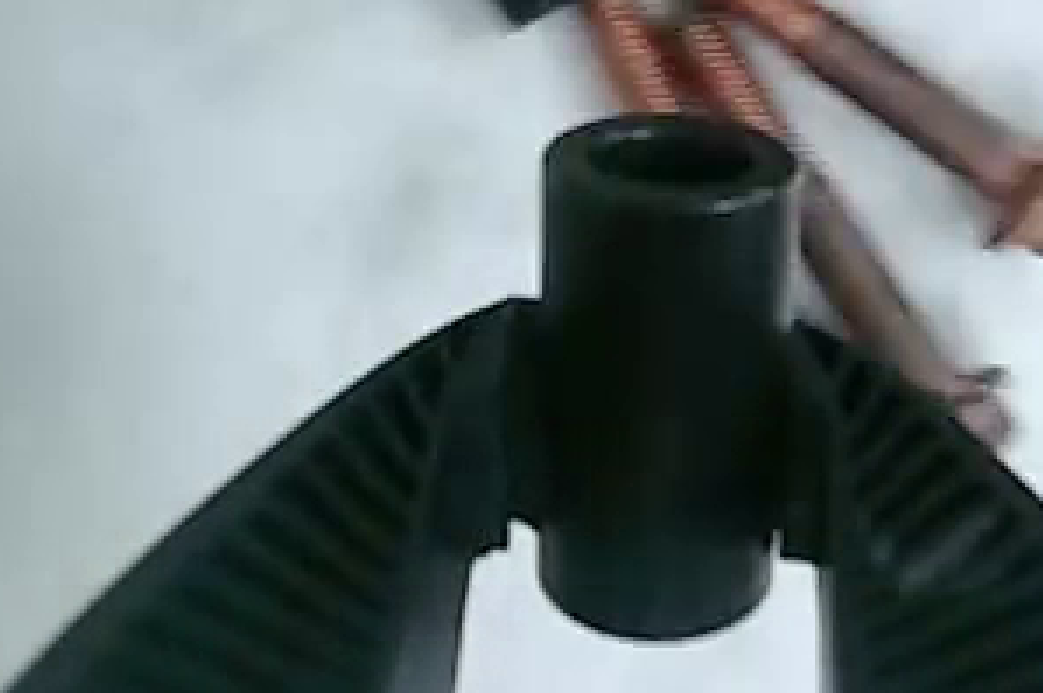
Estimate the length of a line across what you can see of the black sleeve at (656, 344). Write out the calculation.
Actual size ≈ 4.5 cm
Edge pixels: (656, 113), (656, 638)
Size in the image = 638 − 113 = 525 px
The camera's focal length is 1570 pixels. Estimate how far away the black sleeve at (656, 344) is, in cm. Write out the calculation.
Depth = focal length × actual size ÷ size in the image = 1570 × 4.5 ÷ 525 = 13.5 cm
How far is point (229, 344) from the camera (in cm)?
21.9
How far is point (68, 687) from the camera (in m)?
0.090
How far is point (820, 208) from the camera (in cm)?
21.8
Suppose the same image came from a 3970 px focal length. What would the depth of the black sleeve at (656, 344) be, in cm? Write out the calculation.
Depth = focal length × actual size ÷ size in the image = 3970 × 4.5 ÷ 525 = 34.0 cm
